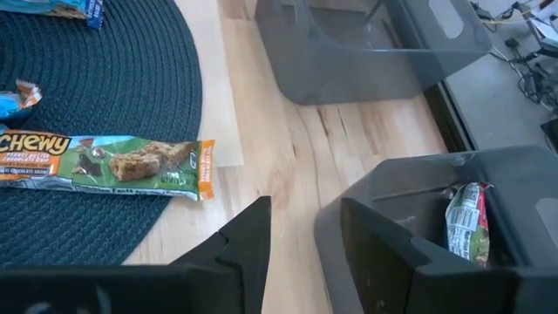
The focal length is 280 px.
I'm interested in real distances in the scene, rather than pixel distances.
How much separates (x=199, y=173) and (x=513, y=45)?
3158mm

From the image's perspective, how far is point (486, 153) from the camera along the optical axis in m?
0.199

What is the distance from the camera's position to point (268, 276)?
18.7 centimetres

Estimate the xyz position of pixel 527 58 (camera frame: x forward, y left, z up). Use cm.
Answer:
(235.3, -208.1, 85.2)

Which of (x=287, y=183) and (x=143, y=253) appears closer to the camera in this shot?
(x=143, y=253)

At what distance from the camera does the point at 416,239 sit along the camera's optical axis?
70mm

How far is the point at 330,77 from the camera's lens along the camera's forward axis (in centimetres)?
22.0

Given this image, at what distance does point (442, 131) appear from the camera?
0.306m

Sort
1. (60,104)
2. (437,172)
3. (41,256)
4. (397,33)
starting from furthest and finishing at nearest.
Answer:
(397,33)
(437,172)
(60,104)
(41,256)

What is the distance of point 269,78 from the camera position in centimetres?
25.3

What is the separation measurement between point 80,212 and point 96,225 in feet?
0.038

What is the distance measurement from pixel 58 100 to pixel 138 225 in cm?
9.8

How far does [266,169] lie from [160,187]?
0.077 metres

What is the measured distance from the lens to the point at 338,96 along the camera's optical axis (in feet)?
0.841

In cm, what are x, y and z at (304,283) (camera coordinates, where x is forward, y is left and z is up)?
(19.3, -1.8, -8.5)

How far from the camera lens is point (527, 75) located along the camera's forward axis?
7.347ft

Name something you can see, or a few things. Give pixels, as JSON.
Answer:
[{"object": "smoky bin", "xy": [488, 218]}]

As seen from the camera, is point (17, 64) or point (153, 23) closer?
point (17, 64)
